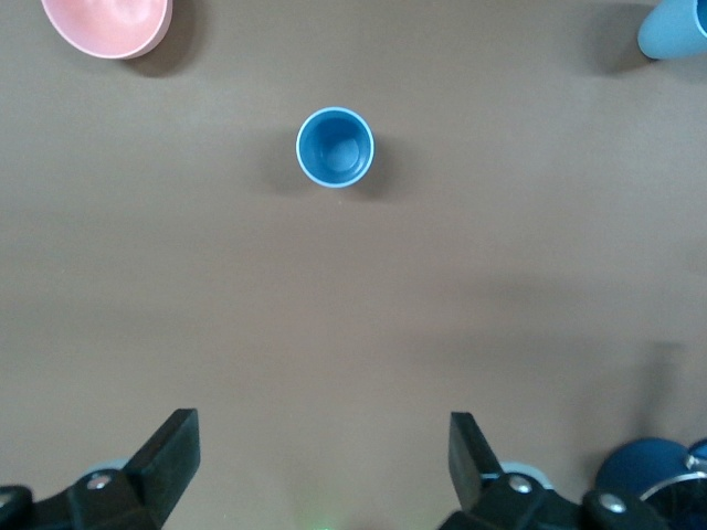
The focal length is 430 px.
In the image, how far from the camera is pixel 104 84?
520 millimetres

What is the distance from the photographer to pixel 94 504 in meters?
0.10

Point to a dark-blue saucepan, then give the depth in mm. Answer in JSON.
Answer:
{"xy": [646, 469], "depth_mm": 568}

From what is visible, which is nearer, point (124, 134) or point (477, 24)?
point (477, 24)

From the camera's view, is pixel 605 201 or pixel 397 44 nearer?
pixel 397 44

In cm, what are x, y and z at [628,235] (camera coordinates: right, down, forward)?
(35.4, -4.0, 55.3)

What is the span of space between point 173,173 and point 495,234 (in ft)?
1.38

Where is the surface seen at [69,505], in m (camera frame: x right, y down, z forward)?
(-0.066, 0.055, 0.097)

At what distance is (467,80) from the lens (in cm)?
51.3

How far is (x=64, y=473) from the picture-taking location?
0.65 m

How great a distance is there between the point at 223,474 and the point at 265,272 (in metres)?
0.33

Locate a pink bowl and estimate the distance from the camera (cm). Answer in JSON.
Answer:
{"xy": [108, 22], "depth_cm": 48.9}

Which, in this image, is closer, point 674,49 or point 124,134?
point 674,49

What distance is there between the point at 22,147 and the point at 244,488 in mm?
566

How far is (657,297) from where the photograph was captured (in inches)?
22.51

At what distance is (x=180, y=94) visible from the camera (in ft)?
1.71

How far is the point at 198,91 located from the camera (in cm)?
52.0

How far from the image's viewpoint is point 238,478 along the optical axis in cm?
64.8

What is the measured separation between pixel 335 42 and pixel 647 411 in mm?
660
